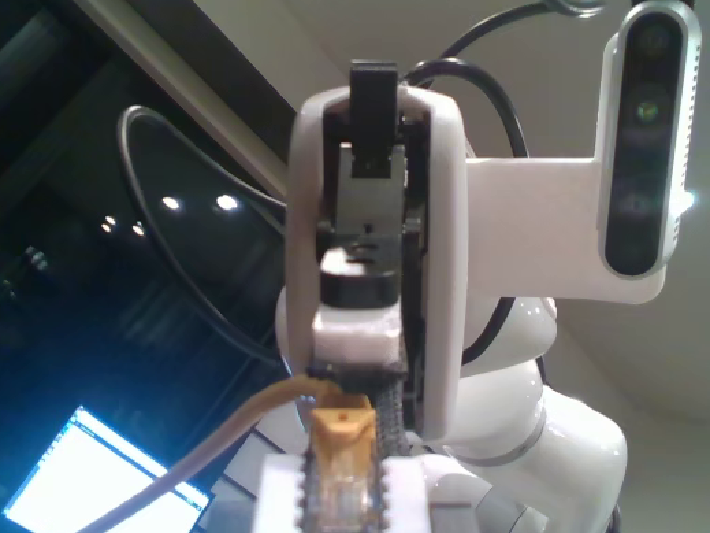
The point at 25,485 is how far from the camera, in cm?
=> 223.3 cm from the camera.
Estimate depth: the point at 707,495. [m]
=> About 3.607 m.
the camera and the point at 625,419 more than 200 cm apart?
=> Yes.
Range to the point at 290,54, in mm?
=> 3133 mm, roughly.
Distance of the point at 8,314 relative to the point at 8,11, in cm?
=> I get 108.9 cm.
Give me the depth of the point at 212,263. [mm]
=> 3654 mm, roughly.
